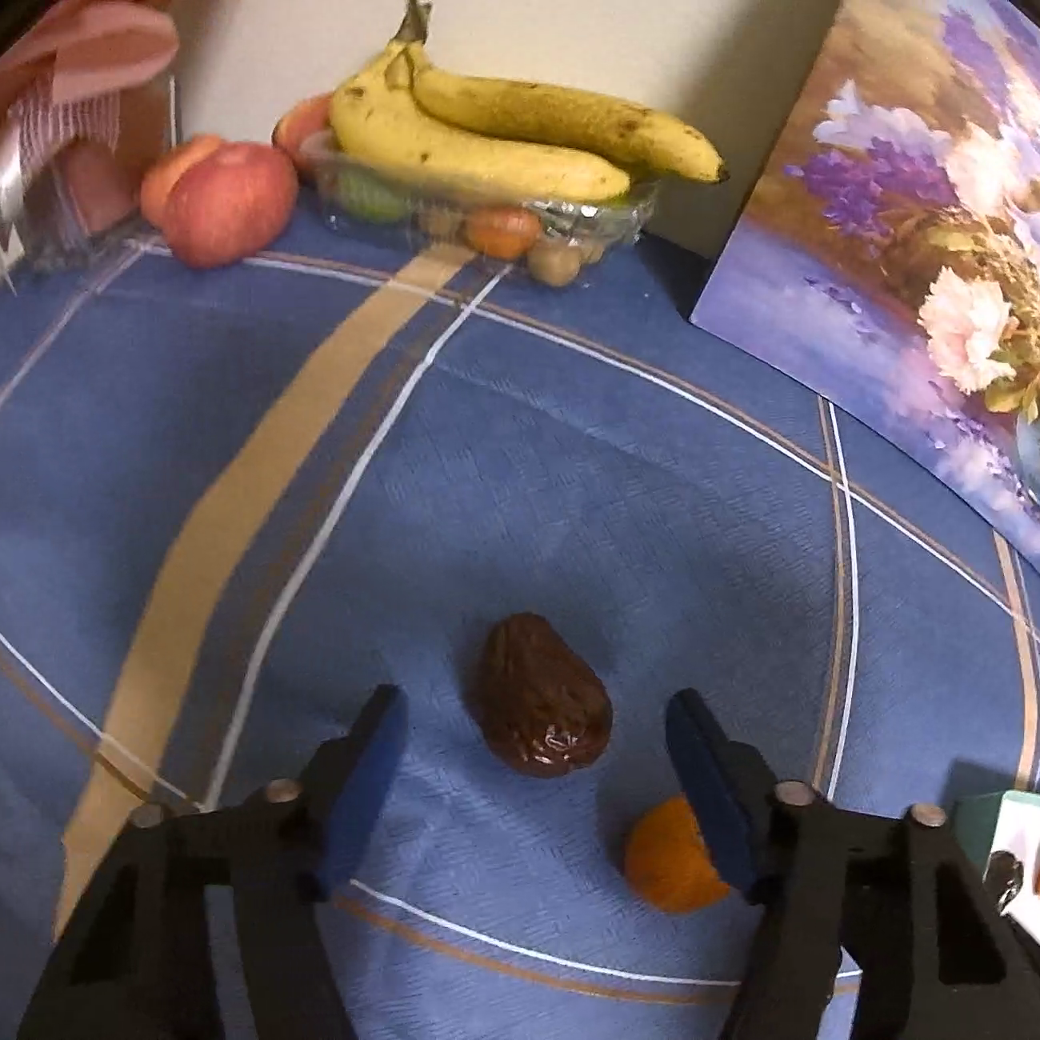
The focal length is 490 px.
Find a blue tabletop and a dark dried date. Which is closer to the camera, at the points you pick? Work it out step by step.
Blue tabletop: at (604, 479), depth ≈ 17.6 cm
Dark dried date: at (543, 704), depth ≈ 11.8 cm
Comparison: 11.8 < 17.6
Answer: dark dried date
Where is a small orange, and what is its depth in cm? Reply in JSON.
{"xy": [664, 859], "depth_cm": 10.9}
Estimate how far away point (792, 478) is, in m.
0.201
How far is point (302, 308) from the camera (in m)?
0.184
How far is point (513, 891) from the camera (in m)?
0.116
